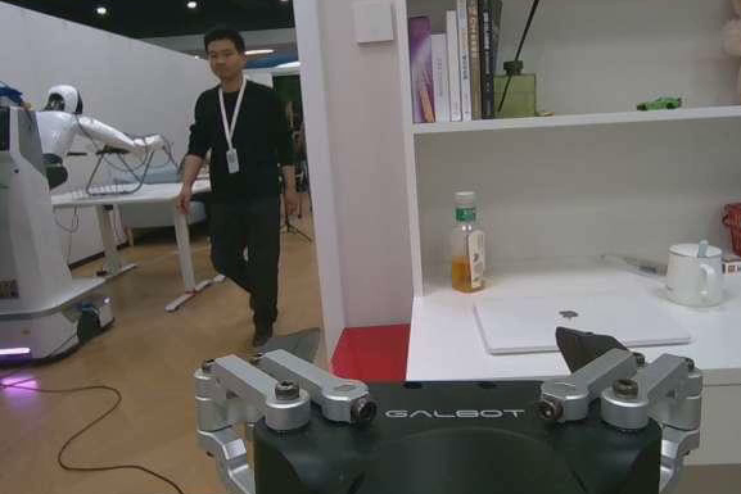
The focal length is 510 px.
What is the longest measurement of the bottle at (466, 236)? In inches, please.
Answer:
Best guess, 8.0 inches.
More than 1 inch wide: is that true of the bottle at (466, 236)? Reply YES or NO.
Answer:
YES.
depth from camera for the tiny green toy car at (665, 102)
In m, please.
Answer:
It's 0.987 meters away.
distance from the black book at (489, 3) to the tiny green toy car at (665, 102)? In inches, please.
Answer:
Somewhere around 15.5 inches.
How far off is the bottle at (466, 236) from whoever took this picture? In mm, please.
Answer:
I'd say 1010 millimeters.
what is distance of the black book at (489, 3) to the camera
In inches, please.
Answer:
Roughly 38.0 inches from the viewpoint.
